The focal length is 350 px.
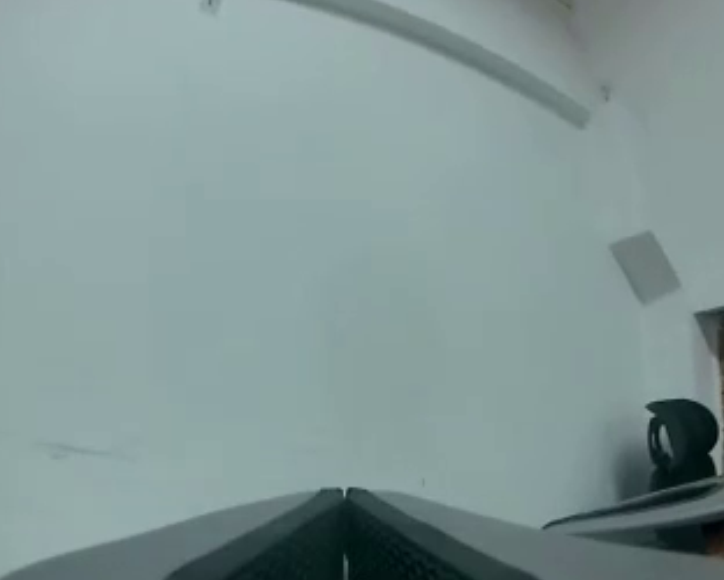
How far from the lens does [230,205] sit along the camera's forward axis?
577 millimetres

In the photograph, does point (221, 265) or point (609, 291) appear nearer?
point (221, 265)

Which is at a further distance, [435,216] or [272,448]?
[435,216]

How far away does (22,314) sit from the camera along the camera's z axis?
1.305 feet

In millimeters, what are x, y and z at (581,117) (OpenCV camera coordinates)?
(812, -646, 1134)

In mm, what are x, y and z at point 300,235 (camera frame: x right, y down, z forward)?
(-108, -97, 611)

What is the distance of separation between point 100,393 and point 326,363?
0.352 meters

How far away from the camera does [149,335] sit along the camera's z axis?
47.1 cm

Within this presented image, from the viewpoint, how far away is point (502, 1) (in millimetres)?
1145

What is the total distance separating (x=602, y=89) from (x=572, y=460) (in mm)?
1454

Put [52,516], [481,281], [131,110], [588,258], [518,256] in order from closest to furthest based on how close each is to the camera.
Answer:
[52,516] < [131,110] < [481,281] < [518,256] < [588,258]

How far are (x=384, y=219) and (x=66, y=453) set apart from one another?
674 mm

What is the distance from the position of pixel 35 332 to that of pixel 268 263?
38.5 cm

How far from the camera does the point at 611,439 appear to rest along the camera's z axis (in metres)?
0.805

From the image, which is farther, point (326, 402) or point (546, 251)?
point (546, 251)

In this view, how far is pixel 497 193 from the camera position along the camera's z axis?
850mm

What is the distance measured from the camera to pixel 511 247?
32.08 inches

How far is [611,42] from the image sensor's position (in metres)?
1.204

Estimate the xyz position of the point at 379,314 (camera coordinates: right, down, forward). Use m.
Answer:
(0.032, 0.044, 0.629)

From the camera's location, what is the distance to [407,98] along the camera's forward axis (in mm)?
826

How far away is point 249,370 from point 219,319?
0.093 m

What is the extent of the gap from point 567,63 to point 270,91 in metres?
1.234

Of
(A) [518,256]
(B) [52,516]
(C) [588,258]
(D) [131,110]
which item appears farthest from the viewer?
(C) [588,258]
